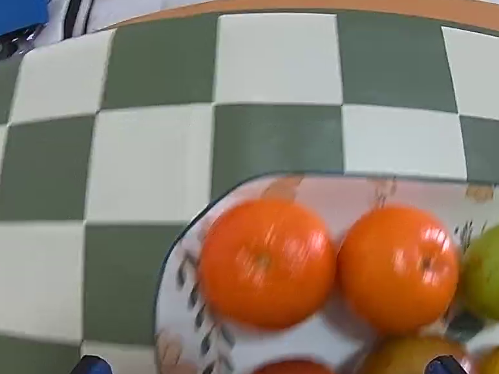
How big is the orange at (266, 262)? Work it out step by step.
Physical span ≈ 6.1 cm
Opposite edges: (202, 250), (335, 276)
Span in pixels = √((335 - 202)² + (276 - 250)²) = 136 px
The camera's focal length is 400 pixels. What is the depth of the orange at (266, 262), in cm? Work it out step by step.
Distance from the camera = focal length · physical span / span in pixels = 400 · 6.1 / 136 = 17.9 cm
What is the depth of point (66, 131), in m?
0.240
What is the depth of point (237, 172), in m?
0.233
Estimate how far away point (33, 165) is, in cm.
23.9
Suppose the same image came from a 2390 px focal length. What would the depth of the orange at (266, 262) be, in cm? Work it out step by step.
Distance from the camera = focal length · physical span / span in pixels = 2390 · 6.1 / 136 = 107.2 cm
